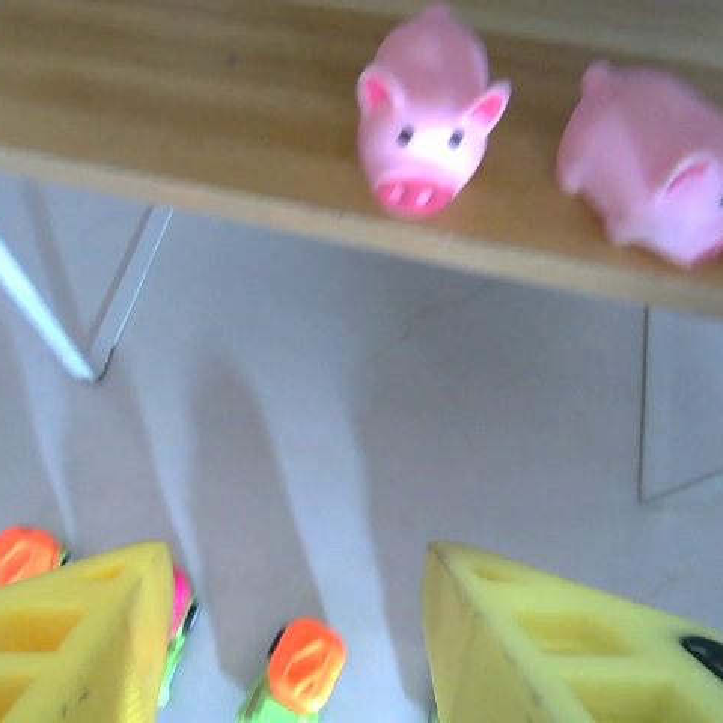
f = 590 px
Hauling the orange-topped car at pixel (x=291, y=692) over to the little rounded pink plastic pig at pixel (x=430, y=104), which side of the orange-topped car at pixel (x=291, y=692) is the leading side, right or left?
right
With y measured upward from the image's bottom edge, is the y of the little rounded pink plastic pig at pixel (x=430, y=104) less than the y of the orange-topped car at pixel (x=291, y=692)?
no
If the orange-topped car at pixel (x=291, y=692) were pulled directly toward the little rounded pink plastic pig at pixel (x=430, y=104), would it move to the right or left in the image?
right
